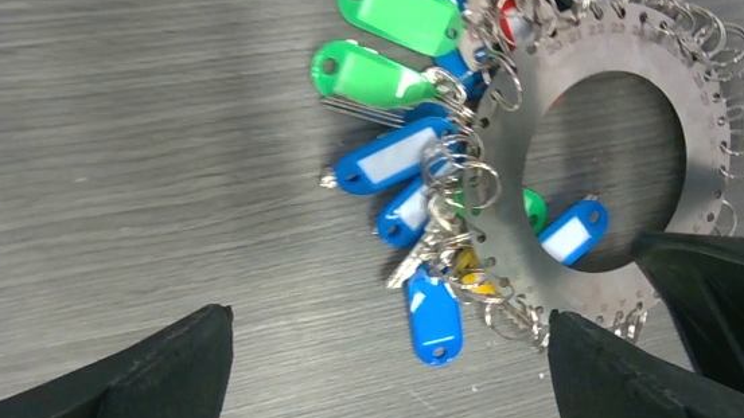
After a 180-degree roll of the camera about its lens axis, is the green tag near x=388, y=7 pictured to the right or left of the blue-tagged key near x=575, y=233?
=> Right.
In a mirrored copy of the camera image, which side of the blue-tagged key near x=575, y=233 would the blue tag near x=380, y=163 appear on: left or right?
=> Right.
If you swept your eyes up from the bottom edge of the picture, which of the blue tag near x=380, y=163 or the green tag near x=388, y=7 would you come to first?
=> The blue tag.
Suppose the image is mirrored top-to-bottom; is the blue-tagged key near x=575, y=233 then positioned higher in it than the blue tag near x=380, y=163?
=> Yes.
